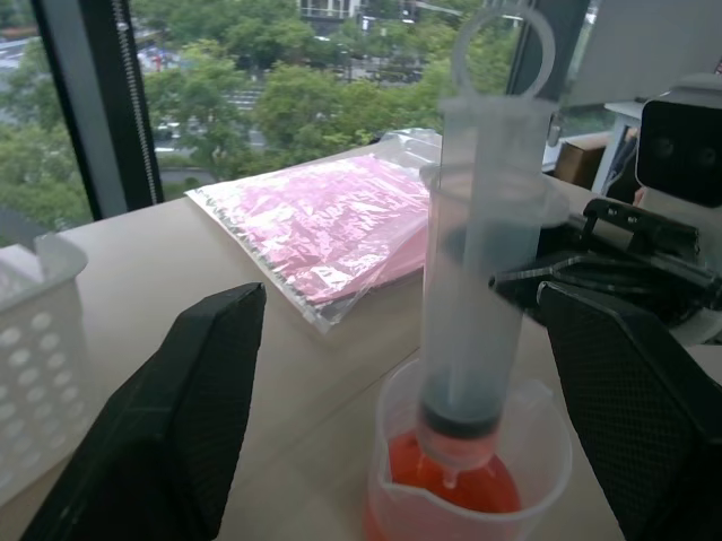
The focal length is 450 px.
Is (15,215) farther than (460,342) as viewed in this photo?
Yes

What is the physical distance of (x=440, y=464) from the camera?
19.8 centimetres

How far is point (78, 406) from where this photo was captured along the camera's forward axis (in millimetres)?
259

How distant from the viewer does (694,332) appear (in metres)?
0.156

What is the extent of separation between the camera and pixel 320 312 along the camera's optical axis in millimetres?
389

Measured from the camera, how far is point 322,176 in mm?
598

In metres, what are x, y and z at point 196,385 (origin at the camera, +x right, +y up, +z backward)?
(-0.023, -0.016, -0.063)

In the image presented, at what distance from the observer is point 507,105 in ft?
0.412

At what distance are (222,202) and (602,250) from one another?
1.427 feet

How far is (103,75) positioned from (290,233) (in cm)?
38.2

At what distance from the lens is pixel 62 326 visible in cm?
22.5

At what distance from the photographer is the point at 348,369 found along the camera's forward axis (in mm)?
353

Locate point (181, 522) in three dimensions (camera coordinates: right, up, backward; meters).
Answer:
(-0.025, -0.036, -0.063)

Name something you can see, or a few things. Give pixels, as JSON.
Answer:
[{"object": "clear plastic syringe", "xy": [480, 271]}]

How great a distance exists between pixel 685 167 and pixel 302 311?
0.290 metres

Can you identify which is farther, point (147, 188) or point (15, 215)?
point (147, 188)

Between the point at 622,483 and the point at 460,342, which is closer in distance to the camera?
the point at 622,483
